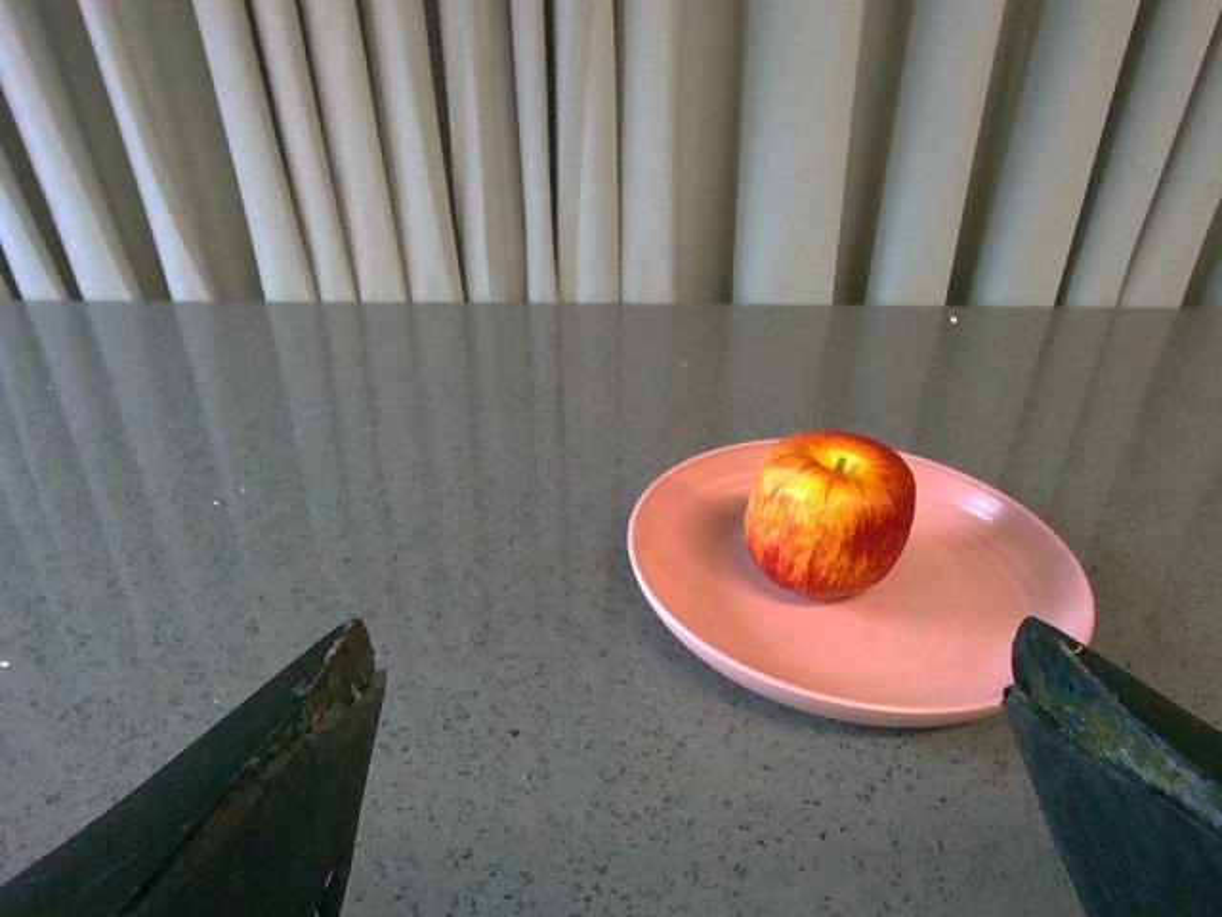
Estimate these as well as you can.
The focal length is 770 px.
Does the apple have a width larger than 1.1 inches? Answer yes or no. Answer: Yes.
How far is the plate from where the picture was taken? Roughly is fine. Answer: Approx. 12 inches.
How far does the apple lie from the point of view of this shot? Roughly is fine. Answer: Approx. 12 inches.
